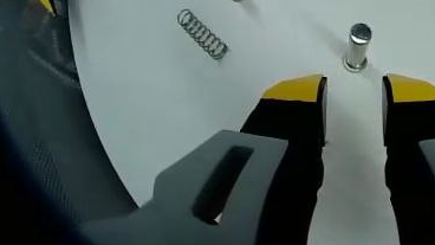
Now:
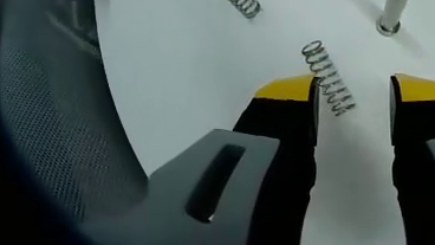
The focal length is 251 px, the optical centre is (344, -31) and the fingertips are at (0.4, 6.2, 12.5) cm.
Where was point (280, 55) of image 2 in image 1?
[249, 92]
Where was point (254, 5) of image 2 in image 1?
[221, 46]
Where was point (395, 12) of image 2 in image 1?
[359, 52]
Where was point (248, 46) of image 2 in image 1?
[218, 85]
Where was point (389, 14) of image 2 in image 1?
[354, 54]
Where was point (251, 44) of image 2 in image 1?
[220, 83]
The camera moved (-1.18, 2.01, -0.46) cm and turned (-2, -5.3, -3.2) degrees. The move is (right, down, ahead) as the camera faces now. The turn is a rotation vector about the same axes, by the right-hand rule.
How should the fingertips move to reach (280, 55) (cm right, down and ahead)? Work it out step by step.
Same point in image 1: (249, 92)
Lens distortion: too large to triangulate
Depth by eye ≈ 16.5 cm
Right of the camera ≈ -4.5 cm
Down from the camera ≈ 6.0 cm
Offset = (right, down, depth) - fingertips = (-4.5, 6.0, 16.5) - (0.4, 6.2, 12.5) = (-4.9, -0.2, 4.0) cm
Between the fingers? no
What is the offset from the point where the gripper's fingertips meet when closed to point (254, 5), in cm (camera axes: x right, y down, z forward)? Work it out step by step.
Same point in image 1: (221, 46)
Lens distortion: too large to triangulate
Depth by eye ≈ 18.3 cm
Right of the camera ≈ -6.9 cm
Down from the camera ≈ 2.8 cm
Offset = (right, down, depth) - fingertips = (-6.9, 2.8, 18.3) - (0.4, 6.2, 12.5) = (-7.3, -3.4, 5.8) cm
Between the fingers? no
